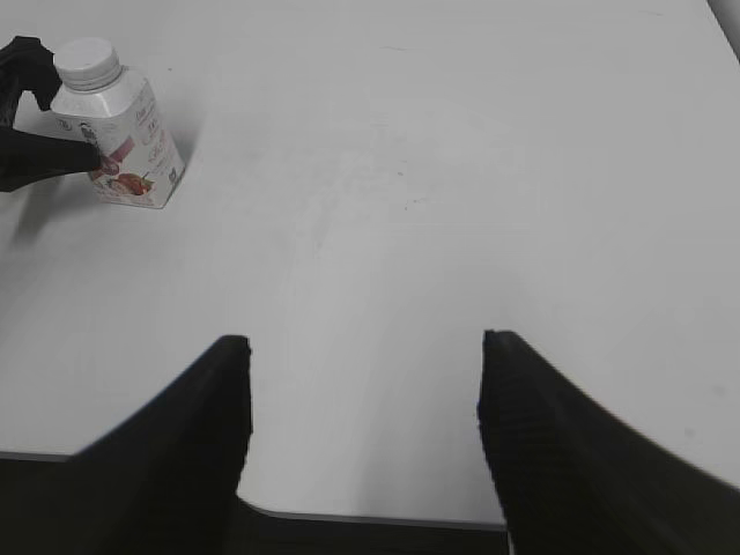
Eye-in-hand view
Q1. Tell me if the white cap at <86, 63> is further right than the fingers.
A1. No

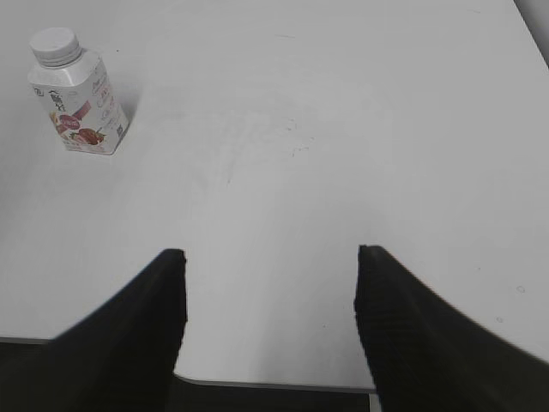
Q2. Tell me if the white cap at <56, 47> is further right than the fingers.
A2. No

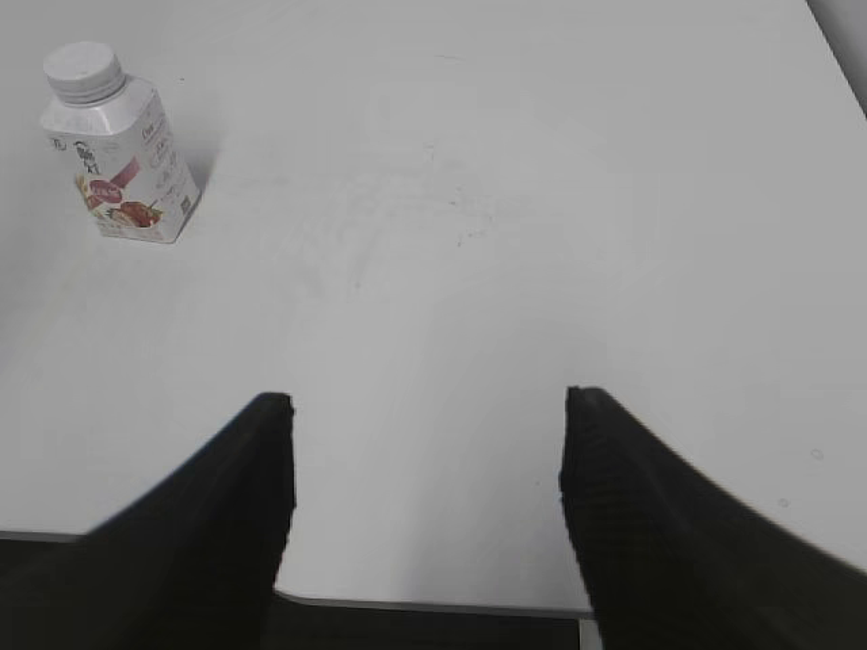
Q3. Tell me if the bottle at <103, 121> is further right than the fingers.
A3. No

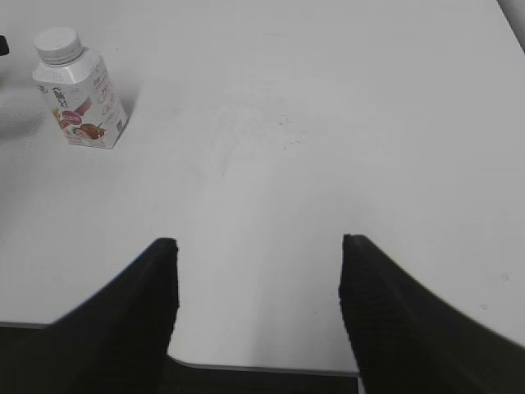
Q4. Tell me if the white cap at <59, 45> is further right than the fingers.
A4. No

